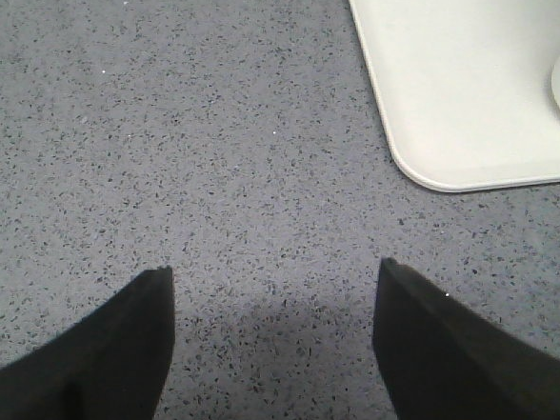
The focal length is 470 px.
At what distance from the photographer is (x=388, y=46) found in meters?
0.343

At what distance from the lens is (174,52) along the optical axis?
339 millimetres

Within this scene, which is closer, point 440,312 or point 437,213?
point 440,312

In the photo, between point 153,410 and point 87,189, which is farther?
point 87,189

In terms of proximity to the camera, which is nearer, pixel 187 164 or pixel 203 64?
pixel 187 164

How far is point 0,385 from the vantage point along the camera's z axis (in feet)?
0.212

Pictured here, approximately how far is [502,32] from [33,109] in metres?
0.339

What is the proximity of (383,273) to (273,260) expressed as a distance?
0.514 ft

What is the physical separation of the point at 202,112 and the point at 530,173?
0.697ft

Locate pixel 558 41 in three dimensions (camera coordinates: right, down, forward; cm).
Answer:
(20.5, -12.5, 34.7)

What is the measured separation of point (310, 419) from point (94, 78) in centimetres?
25.9

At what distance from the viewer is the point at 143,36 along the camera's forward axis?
34.6 cm

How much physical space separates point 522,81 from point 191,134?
23.1cm

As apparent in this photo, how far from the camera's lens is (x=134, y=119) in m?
0.311

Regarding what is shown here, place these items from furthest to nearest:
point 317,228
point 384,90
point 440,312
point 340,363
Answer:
point 384,90 → point 317,228 → point 340,363 → point 440,312

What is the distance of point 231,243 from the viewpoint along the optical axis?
272 mm

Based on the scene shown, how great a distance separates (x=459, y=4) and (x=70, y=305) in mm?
346

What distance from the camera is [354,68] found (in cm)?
33.5

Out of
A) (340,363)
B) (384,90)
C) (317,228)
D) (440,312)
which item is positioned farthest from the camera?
(384,90)

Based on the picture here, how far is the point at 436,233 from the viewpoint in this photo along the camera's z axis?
277mm

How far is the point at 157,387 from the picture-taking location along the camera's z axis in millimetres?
104

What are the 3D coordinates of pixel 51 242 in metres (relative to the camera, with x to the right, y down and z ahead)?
(-0.131, 0.018, 0.270)

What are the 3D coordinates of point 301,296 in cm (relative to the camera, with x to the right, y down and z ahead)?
(1.2, 4.7, 25.8)
